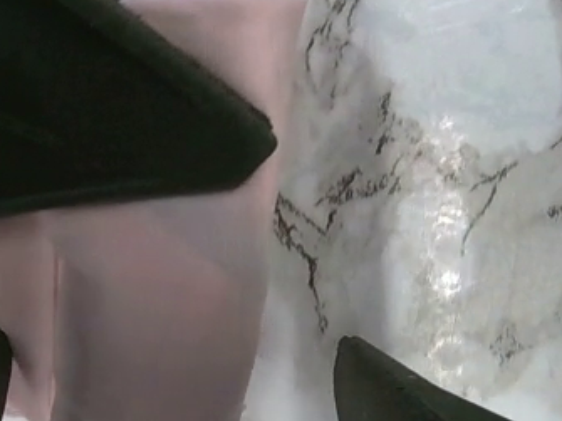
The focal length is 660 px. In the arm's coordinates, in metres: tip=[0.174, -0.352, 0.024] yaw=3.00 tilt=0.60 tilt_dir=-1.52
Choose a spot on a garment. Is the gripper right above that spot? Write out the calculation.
Garment: pixel (128, 306)
Going straight down, the gripper lands at: (162, 354)
Error right in the picture ≈ -0.003 m
Error up in the picture ≈ 0.017 m
Picture right, in the arm's axes = (cos(yaw), sin(yaw)) = (cos(3.00), sin(3.00)) = (-0.990, 0.141)
Picture up, in the arm's axes = (-sin(yaw), cos(yaw)) = (-0.141, -0.990)
Move = error right × picture right + error up × picture up = -0.003 × (-0.990, 0.141) + 0.017 × (-0.141, -0.990) = (0.001, -0.017) m
Target = tip + move = (0.174, -0.352) + (0.001, -0.017) = (0.175, -0.369) m
Length of the move = √(0.001² + (-0.017)²) = 0.017 m
Lined up (within 0.02 m)? 0.017 < 0.02, so yes
